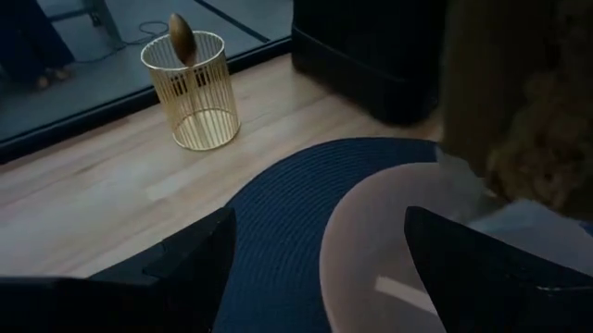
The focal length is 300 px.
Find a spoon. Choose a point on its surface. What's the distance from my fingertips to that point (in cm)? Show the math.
Where the fingertips would meet: at (326, 221), depth ~ 11.0 cm
Spoon: at (181, 37), depth ~ 22.8 cm
Ahead = object depth - fingertip depth = 22.8 - 11.0 = 11.8 cm
Right of the fingertips ~ -10.0 cm
Down from the fingertips ~ -12.0 cm
Distance = sqrt(ahead**2 + right**2 + down**2) = sqrt(11.8**2 + (-10.0)**2 + (-12.0)**2) = 19.6 cm
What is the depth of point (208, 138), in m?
0.333
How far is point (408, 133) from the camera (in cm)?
35.8
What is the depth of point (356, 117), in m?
0.377
